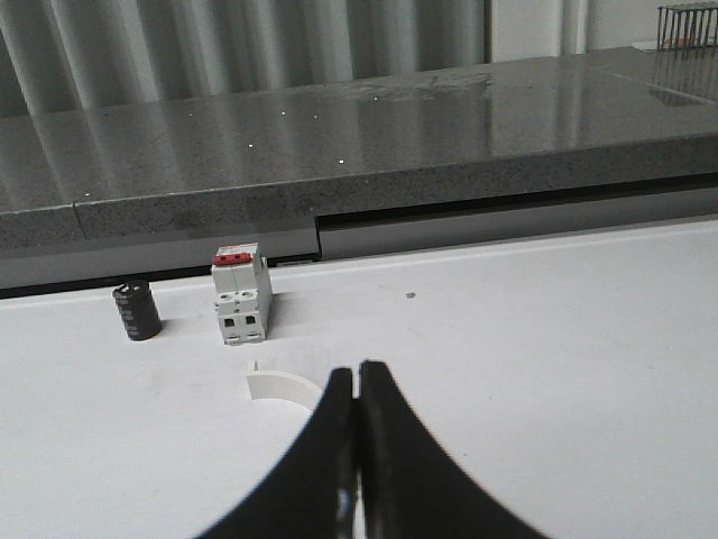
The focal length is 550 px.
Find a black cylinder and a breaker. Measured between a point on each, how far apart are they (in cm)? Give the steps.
Black cylinder: at (132, 297), depth: about 47.5 cm
Breaker: at (240, 272), depth: about 45.6 cm
Gap across the image: about 9.8 cm
Depth gap = 47.5 - 45.6 = 1.9 cm
Straight-line distance = sqrt(gap across the image^2 + depth gap^2) = sqrt(9.8^2 + 1.9^2) = 10.0 cm
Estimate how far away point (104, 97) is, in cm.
120.4
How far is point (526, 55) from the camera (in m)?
1.110
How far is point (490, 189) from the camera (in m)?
0.551
